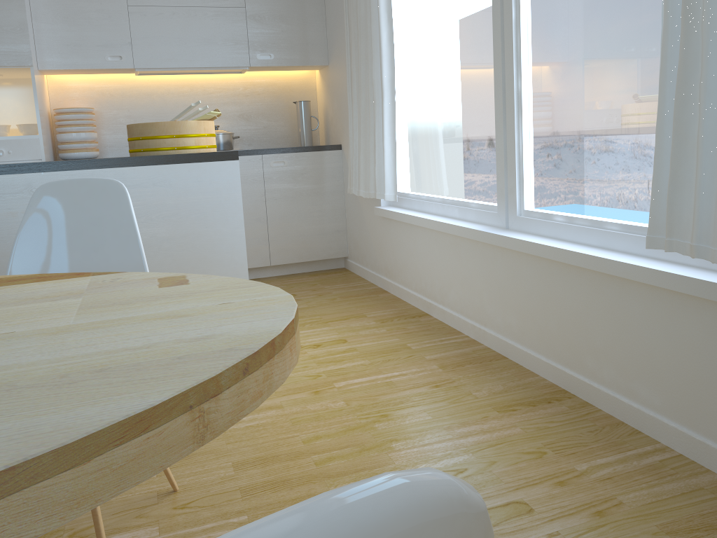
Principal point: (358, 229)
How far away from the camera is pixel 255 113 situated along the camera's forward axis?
16.3ft

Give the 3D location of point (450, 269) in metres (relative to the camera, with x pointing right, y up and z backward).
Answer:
(0.46, -0.20, -3.12)

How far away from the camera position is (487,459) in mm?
1842

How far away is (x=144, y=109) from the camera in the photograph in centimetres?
469

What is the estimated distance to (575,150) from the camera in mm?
2273

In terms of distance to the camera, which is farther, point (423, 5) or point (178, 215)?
point (423, 5)

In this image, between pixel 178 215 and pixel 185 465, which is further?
pixel 178 215

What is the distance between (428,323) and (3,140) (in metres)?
2.89

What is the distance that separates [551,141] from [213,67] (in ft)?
9.37

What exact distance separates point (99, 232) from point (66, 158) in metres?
2.98

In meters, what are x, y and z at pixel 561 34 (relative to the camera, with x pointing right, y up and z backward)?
(0.75, 0.72, -2.29)

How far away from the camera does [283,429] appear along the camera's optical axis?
6.94 feet

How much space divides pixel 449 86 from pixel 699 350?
1831 millimetres

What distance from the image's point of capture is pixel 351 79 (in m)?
4.08

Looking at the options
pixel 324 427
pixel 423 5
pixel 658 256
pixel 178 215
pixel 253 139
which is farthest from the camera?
pixel 253 139

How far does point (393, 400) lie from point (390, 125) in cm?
174

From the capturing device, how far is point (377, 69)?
3571 millimetres

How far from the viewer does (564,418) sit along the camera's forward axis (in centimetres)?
208

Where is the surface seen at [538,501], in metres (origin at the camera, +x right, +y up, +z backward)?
(0.47, -0.71, -1.62)

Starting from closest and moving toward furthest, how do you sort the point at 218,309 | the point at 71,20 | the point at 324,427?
the point at 218,309, the point at 324,427, the point at 71,20

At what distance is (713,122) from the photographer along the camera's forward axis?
148 cm

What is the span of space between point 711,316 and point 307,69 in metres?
3.81

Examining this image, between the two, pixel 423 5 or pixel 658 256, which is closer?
pixel 658 256
